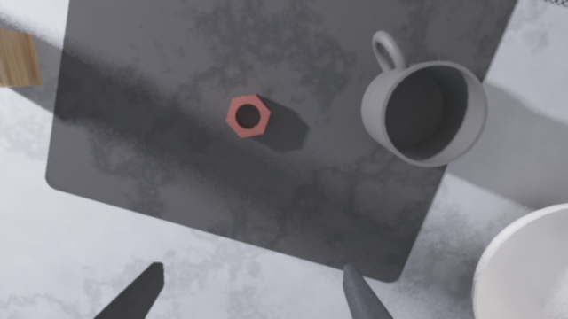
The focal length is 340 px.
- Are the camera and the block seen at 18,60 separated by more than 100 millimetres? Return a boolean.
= True
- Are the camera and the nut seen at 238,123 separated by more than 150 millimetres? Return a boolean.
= True
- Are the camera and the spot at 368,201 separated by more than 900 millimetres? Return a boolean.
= False
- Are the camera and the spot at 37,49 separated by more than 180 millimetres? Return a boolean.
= True
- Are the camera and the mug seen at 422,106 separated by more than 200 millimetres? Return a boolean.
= True
